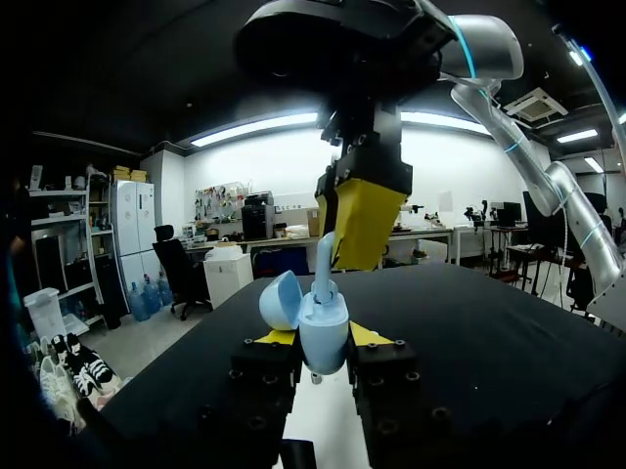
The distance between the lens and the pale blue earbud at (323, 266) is 9.1 cm.
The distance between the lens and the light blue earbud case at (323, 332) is 8.2 cm.
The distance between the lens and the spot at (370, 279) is 55.9 cm.
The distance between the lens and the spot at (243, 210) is 249.5 cm.
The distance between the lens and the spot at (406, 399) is 4.9 cm.
